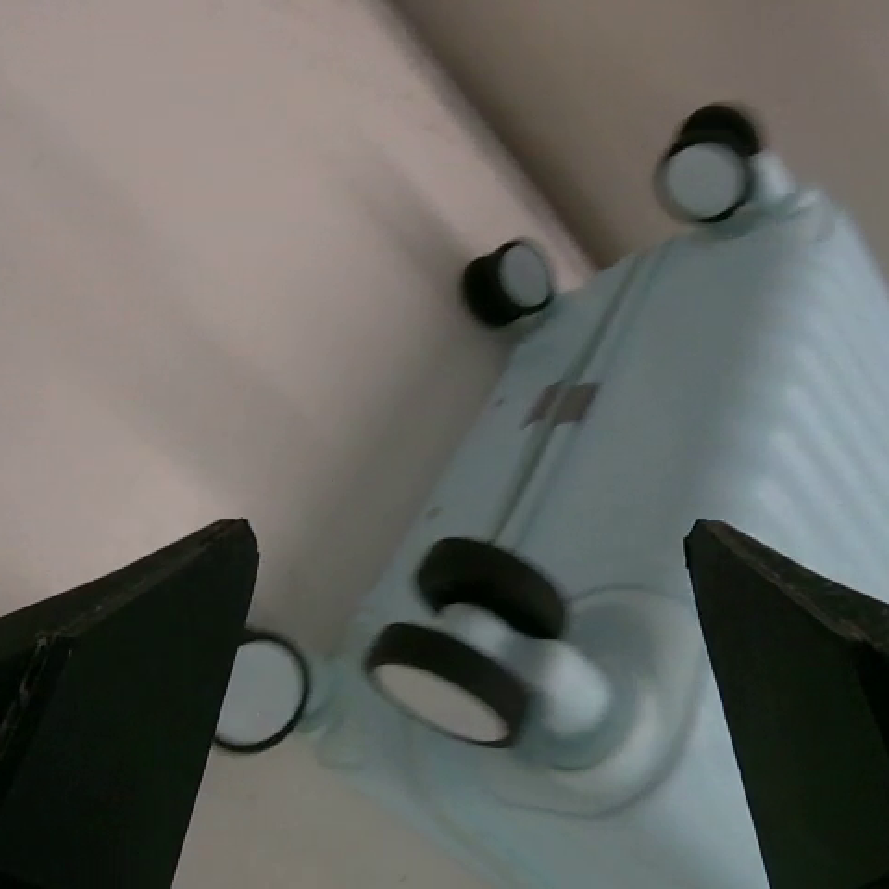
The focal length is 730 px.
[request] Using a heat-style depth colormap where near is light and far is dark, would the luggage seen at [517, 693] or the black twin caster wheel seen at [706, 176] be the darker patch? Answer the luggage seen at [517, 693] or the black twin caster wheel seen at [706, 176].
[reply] the black twin caster wheel
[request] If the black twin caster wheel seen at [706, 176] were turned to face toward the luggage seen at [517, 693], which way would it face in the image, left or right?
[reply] left
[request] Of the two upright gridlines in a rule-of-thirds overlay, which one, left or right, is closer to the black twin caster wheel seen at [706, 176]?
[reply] right
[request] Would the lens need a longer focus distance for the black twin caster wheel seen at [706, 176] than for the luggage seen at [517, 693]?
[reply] yes
